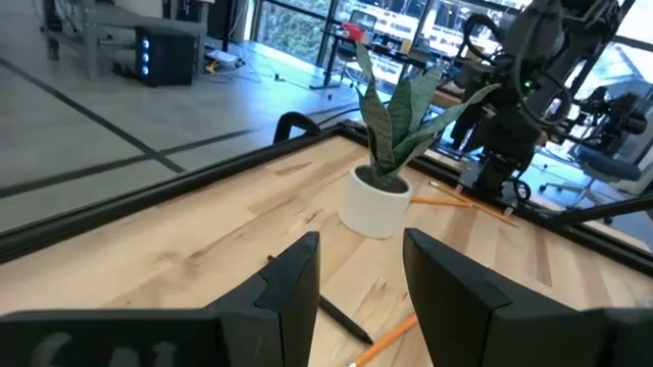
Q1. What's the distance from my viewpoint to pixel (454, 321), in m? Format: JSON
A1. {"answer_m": 0.072}

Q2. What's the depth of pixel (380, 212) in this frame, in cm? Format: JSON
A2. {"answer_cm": 45.9}

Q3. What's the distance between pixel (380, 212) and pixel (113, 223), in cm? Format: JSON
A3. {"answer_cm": 32.4}

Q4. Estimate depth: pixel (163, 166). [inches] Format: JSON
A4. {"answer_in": 82.6}

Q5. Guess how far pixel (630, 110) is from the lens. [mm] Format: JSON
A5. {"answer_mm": 1592}

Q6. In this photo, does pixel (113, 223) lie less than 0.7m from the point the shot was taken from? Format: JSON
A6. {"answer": true}

